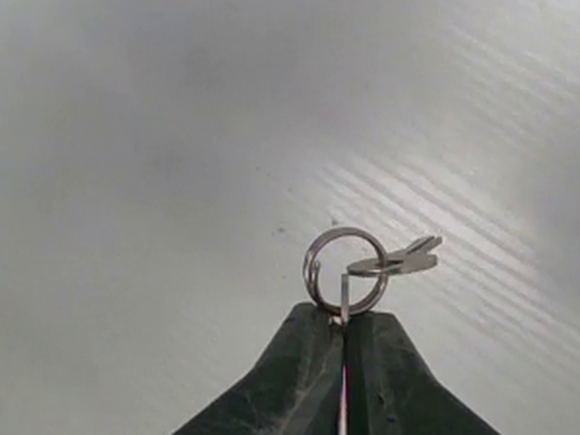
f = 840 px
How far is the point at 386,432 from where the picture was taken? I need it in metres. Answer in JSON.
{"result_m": 0.088}
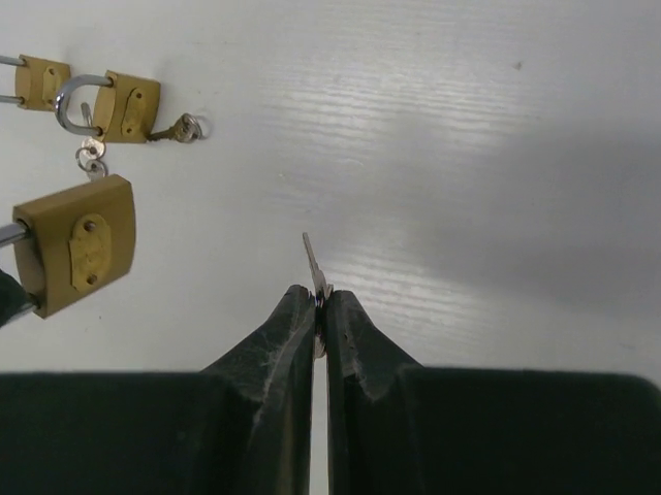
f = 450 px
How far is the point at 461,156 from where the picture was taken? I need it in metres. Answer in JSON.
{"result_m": 0.198}
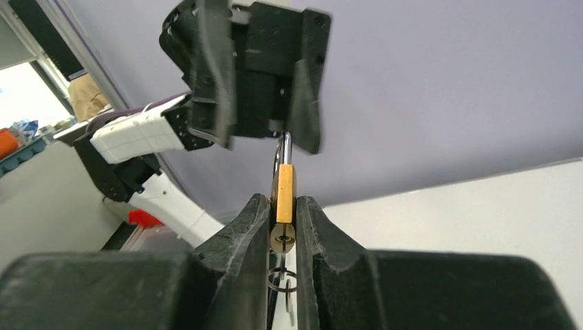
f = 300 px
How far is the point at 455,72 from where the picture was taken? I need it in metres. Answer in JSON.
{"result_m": 0.611}
